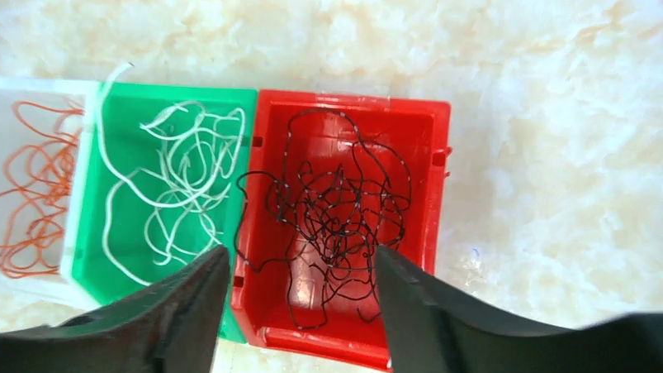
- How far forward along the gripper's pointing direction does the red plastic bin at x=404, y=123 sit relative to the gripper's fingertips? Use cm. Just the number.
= 10
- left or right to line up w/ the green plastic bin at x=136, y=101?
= left
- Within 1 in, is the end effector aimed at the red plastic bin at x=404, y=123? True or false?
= false
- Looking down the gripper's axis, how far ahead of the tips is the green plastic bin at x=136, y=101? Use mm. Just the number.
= 134
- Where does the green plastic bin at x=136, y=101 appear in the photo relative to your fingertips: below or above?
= above
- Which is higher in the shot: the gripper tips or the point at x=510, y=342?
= the gripper tips
